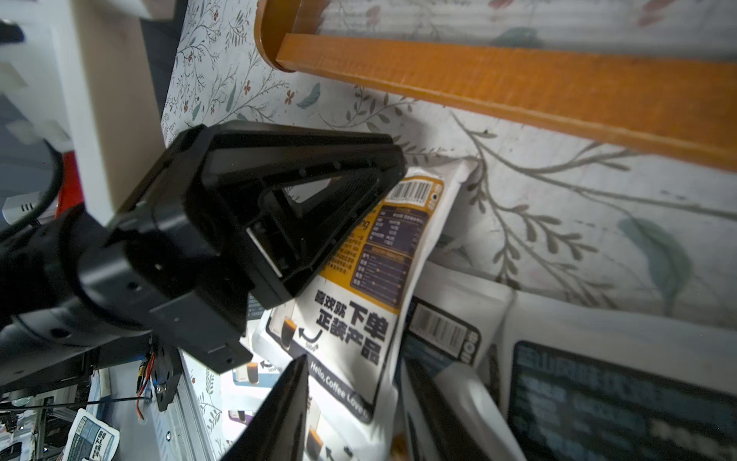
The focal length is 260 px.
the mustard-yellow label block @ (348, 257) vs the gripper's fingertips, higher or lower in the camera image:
Higher.
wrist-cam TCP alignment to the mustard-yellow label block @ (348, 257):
Left by 0.6 cm / up by 2.2 cm.
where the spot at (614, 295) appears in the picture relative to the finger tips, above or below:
Above.
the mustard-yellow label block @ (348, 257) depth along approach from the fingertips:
4.0 cm.
